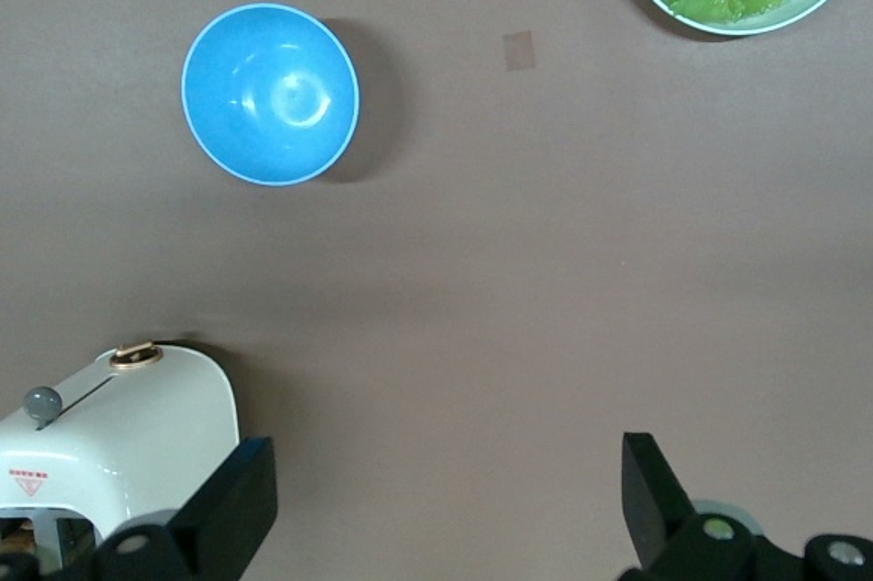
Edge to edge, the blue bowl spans 13.1 centimetres.
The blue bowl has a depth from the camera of 47.8 centimetres.
